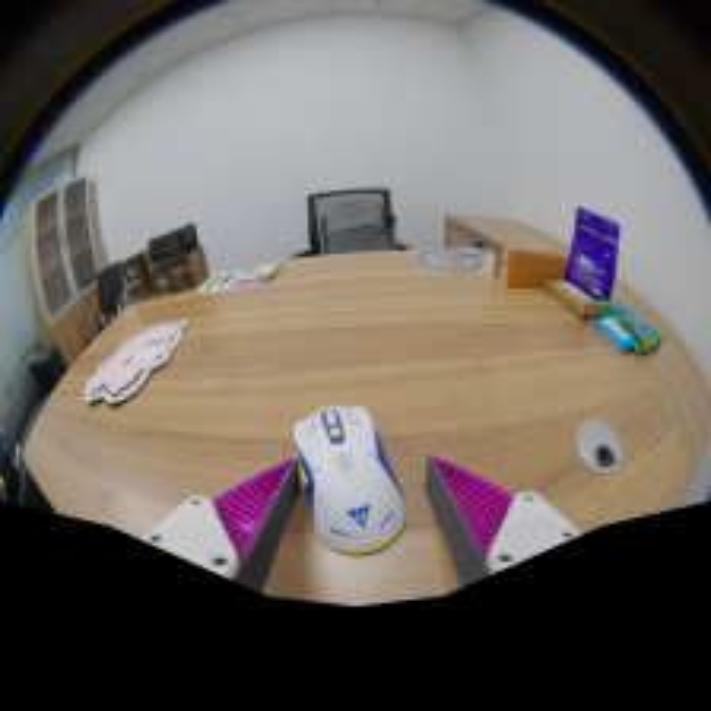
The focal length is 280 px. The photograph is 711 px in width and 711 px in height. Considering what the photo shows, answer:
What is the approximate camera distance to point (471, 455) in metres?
0.20

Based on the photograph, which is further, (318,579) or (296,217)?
(296,217)

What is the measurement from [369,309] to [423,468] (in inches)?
10.58

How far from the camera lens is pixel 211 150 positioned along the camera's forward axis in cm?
128.0

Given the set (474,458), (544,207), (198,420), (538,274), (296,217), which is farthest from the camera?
(296,217)

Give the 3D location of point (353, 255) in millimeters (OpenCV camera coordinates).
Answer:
(-5, -250, 669)

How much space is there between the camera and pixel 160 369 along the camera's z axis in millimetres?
334

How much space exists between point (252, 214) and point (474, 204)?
147.3cm

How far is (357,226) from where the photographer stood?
116.8cm

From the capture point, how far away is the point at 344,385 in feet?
0.92

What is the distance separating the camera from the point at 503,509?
8.8cm

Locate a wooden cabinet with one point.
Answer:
(503, 239)

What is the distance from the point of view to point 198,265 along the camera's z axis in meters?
0.62

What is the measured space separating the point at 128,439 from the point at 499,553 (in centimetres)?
35.1

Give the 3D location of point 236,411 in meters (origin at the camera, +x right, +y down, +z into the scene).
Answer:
(-0.122, 0.057, 0.261)

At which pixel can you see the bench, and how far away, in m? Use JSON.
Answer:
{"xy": [382, 350], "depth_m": 0.325}

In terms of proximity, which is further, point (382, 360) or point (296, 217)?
point (296, 217)

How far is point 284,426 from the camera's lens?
0.794 ft

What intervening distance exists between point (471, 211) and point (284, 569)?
6.413 feet
